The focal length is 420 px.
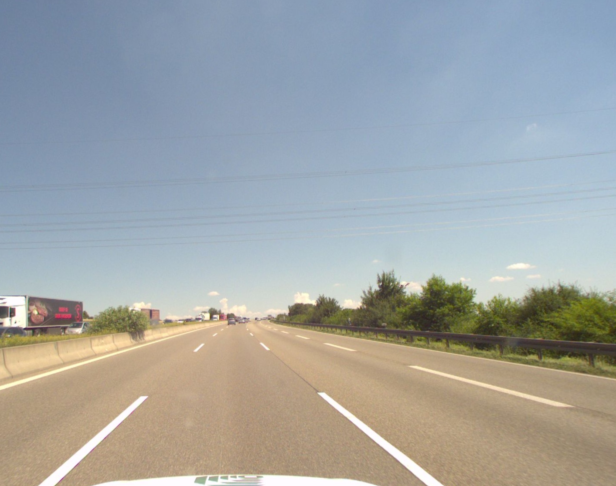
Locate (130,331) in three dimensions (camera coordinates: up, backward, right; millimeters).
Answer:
(-5005, -23106, -10537)

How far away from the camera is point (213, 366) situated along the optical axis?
42.5ft

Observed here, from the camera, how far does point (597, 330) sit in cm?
1730

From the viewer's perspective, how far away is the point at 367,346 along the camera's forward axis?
2206cm

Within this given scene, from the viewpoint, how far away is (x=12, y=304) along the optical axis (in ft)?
101

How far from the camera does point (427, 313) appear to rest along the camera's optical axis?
101ft

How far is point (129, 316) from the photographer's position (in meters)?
23.6

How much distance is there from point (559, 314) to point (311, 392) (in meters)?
14.8

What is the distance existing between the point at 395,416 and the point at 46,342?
12095 millimetres

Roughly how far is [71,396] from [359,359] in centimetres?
1057

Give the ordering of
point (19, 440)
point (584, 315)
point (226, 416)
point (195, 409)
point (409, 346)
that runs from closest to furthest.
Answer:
point (19, 440), point (226, 416), point (195, 409), point (584, 315), point (409, 346)

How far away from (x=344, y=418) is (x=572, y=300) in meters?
18.5

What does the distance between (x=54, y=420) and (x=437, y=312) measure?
27.4 m

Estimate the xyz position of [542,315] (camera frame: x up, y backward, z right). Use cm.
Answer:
(-343, -2155, 1034)

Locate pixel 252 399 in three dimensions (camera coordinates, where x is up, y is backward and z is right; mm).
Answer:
(-2866, -7485, -1034)

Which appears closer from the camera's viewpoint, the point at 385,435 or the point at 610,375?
the point at 385,435

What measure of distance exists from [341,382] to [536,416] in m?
4.07

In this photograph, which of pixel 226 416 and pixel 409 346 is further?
pixel 409 346

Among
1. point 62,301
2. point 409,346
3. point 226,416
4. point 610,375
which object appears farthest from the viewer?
point 62,301

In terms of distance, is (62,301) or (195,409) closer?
(195,409)

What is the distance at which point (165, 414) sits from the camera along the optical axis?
6.11m

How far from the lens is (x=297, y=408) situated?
22.6 ft

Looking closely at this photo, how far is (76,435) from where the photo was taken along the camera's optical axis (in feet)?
15.7
